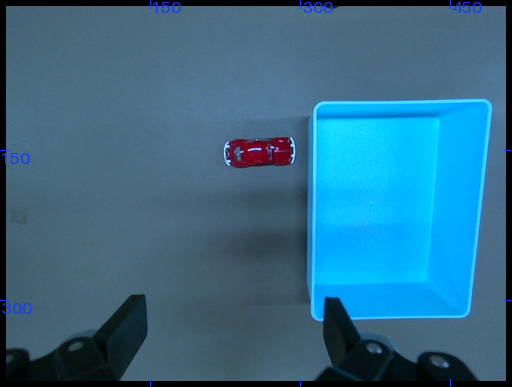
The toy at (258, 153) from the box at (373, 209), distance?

22.6 cm

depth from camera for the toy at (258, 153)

47.6 cm

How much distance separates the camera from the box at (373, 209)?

52.8 cm

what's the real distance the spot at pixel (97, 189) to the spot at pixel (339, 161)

42.3 cm

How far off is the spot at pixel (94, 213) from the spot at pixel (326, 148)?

42.2 cm

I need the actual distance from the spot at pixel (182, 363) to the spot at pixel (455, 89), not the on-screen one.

69.5 cm

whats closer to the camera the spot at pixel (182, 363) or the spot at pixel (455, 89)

The spot at pixel (455, 89)

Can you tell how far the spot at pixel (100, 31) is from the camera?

48.4 cm

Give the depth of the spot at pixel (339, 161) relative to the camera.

51.5 cm

